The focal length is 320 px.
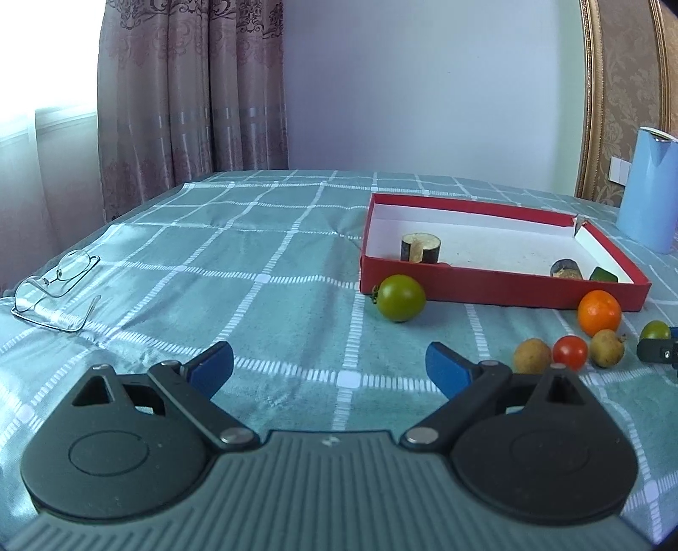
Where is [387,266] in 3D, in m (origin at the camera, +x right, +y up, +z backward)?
(0.043, 0.002, -0.237)

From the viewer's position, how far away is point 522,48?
30.85 inches

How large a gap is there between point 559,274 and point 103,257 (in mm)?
498

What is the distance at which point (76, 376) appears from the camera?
15.1 cm

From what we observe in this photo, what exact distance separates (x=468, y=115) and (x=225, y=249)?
3.508 feet

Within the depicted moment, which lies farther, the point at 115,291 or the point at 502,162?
the point at 502,162

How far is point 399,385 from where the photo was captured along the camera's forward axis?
172 millimetres

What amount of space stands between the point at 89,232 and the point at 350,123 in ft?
3.38

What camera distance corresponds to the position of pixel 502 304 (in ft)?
0.78

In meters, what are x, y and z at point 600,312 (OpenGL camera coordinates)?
(0.216, -0.035, -0.182)

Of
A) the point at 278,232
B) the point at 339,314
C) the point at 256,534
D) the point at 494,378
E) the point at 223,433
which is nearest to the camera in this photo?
the point at 256,534

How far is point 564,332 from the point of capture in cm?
20.2

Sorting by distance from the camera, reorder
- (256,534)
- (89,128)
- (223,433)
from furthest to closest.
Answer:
(89,128), (223,433), (256,534)

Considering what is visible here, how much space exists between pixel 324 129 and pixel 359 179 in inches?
29.93

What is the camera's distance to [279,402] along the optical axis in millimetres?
160

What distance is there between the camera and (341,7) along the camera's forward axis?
3.167 feet

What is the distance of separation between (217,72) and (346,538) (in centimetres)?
115.2

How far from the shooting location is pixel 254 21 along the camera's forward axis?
37.40 inches

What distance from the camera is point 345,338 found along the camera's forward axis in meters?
0.21

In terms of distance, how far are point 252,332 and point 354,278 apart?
10.7 cm

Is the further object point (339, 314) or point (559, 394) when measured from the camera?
point (339, 314)

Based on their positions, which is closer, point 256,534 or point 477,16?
point 256,534

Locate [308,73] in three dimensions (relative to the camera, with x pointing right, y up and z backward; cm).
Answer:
(-9.4, 83.1, -115.7)
